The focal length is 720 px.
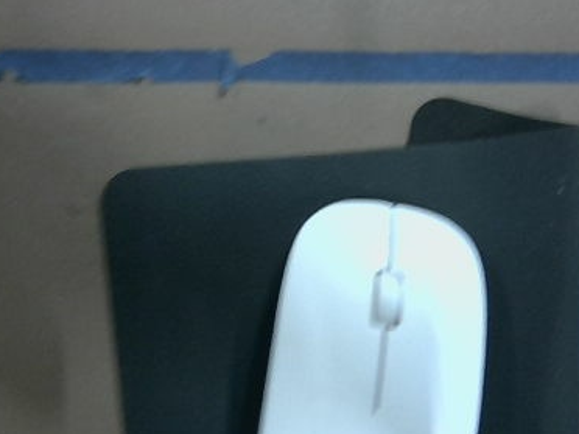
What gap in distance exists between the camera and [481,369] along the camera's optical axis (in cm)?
20.3

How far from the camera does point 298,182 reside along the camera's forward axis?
21.2 cm

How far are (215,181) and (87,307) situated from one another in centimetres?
5.1

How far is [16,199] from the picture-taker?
207 mm

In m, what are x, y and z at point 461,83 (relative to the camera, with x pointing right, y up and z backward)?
(0.053, 0.042, -0.222)

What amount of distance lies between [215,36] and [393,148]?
6.3cm

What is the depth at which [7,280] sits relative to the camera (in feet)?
0.675

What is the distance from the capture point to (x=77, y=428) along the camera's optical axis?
206 millimetres

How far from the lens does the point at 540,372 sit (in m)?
0.210

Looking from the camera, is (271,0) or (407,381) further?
(271,0)

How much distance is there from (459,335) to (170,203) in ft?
0.294

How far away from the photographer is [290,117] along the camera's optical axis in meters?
0.216

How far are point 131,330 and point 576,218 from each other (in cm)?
13.3

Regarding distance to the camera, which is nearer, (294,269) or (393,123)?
(294,269)

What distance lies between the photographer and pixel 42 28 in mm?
209

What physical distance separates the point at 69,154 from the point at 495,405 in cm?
14.2

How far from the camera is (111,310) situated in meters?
0.208

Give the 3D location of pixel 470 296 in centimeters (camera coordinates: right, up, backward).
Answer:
(5.0, -2.2, -20.0)

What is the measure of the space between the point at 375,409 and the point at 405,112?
0.088 meters

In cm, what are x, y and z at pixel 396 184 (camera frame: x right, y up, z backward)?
(3.1, 1.0, -21.2)
